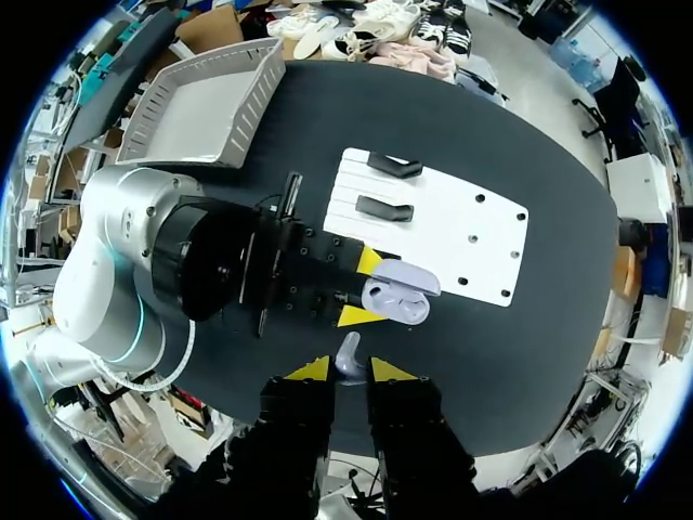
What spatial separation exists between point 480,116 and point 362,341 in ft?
1.355

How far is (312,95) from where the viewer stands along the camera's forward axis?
28.4 centimetres

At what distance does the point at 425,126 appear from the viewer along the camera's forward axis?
27.9 cm

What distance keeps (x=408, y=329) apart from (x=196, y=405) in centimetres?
166.4

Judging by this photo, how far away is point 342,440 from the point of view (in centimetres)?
34.0

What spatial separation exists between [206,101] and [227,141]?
0.092 m

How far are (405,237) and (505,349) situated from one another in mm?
257

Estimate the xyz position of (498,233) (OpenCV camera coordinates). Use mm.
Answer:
(215, -56, 281)

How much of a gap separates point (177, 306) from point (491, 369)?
1.389ft

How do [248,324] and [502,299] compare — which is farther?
[502,299]

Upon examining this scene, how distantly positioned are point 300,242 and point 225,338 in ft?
0.906

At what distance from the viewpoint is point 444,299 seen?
303 mm

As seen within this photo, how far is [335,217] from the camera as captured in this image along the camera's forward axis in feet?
0.962

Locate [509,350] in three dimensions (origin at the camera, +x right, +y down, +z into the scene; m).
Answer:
(0.270, 0.134, 0.305)

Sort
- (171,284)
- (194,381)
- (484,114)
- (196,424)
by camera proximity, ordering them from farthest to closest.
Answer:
(196,424) → (194,381) → (484,114) → (171,284)

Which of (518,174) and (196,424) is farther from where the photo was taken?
(196,424)

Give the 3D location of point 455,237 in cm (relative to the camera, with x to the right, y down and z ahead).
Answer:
(14.1, -4.6, 28.6)

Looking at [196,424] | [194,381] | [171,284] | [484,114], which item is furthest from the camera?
[196,424]

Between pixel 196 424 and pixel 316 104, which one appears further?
pixel 196 424

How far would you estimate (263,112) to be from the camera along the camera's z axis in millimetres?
287

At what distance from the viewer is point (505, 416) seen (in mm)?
321

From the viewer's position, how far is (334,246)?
0.158 metres

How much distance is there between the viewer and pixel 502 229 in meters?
0.280
